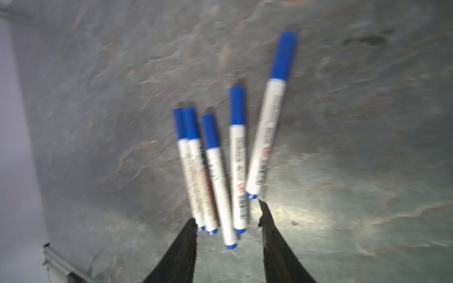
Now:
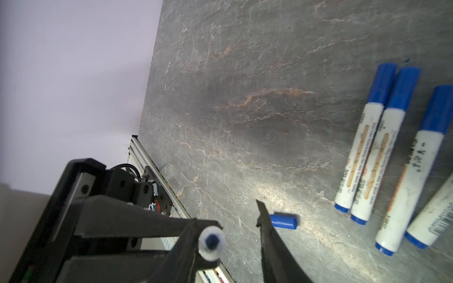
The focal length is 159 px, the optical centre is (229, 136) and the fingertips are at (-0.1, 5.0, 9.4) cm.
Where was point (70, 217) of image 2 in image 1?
out of view
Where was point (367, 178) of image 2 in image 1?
[199, 197]
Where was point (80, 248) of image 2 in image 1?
out of view
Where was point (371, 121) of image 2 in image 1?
[184, 154]
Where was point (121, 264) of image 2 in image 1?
out of view
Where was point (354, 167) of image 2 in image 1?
[190, 193]
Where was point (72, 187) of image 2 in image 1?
out of view
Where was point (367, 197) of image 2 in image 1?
[205, 211]
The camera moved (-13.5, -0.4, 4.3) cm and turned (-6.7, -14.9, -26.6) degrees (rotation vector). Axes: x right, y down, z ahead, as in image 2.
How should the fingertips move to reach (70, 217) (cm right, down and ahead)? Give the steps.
In image 1: out of view, so can't triangulate
Depth by eye ≈ 9.9 cm
Right of the camera ≈ -9.9 cm
Down from the camera ≈ 4.7 cm
Offset = (right, down, depth) − fingertips = (-9.9, 4.7, 9.9) − (-0.1, 5.0, 9.4) = (-9.8, -0.3, 0.5) cm
Between the fingers? no
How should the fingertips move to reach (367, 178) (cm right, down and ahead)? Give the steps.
In image 1: (199, 197)
Lens distortion: small
Corrected for the turn = (199, 197) rotated by (6.7, 14.9, 26.6) degrees = (221, 166)
Parallax in x = 221 − 367 = -146 px
Pixels from centre = 221 − 229 = -8 px
Depth = (focal length × move right − pixels from centre × move ahead) / parallax = (159 × (-13.5) − (-8) × 4.3) / (-146) = (-2146.5 − (-34.4)) / (-146) = -2112.1 / (-146) = 14.5 cm
Right of the camera ≈ 12.6 cm
Down from the camera ≈ 3.6 cm
Offset = (right, down, depth) − fingertips = (12.6, 3.6, 14.5) − (-0.1, 5.0, 9.4) = (12.7, -1.4, 5.1) cm
Between the fingers? no
